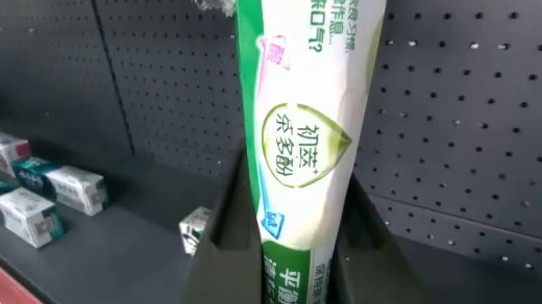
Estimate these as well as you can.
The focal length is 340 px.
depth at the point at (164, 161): 62.6 centimetres.
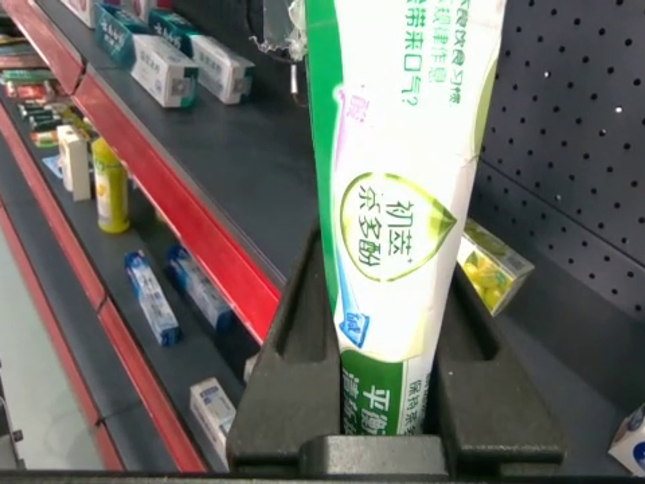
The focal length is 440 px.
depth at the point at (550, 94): 41.3 centimetres.
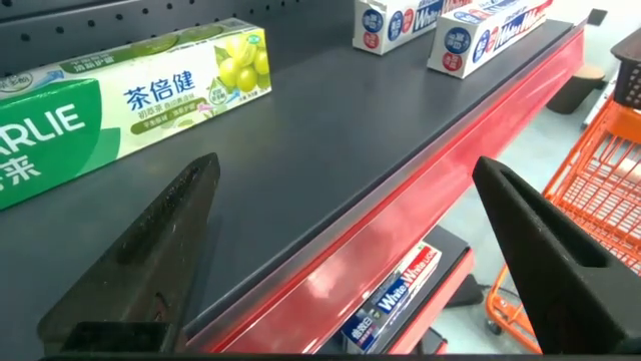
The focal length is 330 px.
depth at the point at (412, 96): 26.7 centimetres.
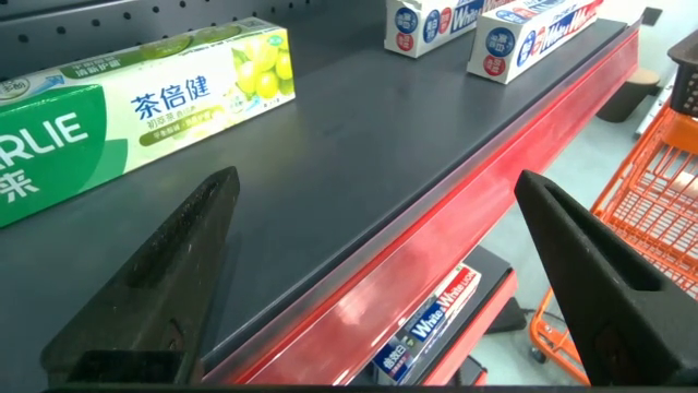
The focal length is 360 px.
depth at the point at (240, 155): 21.8 centimetres.
